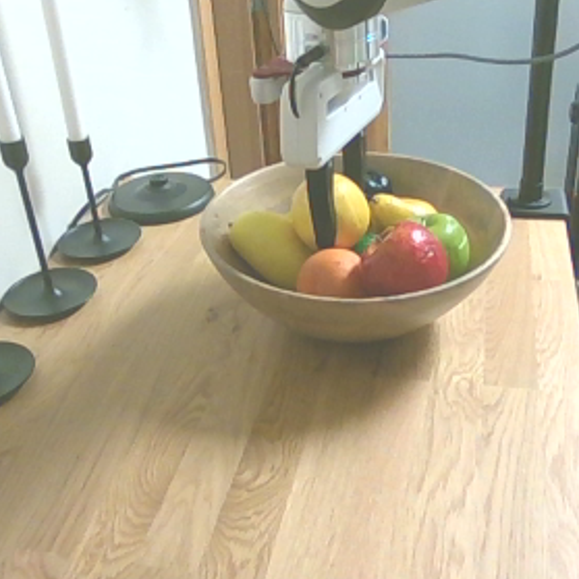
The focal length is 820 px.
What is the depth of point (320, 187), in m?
0.764
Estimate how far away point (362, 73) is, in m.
0.755
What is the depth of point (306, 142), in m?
0.704
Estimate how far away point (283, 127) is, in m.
0.708
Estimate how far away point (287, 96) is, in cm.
70.0
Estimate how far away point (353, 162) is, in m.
0.850
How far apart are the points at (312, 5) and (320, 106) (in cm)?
11.4
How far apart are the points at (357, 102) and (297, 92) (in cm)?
11.7
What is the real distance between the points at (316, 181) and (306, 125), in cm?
7.7
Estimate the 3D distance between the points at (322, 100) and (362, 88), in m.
0.108
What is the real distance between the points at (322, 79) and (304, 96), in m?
0.024
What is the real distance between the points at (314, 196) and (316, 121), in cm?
9.5
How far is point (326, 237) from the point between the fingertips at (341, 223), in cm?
4.9
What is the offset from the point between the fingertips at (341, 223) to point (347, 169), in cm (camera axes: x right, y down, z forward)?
0.7, -5.7, 1.6
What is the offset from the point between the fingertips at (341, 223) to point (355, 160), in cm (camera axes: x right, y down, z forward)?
1.6, -6.5, 0.8
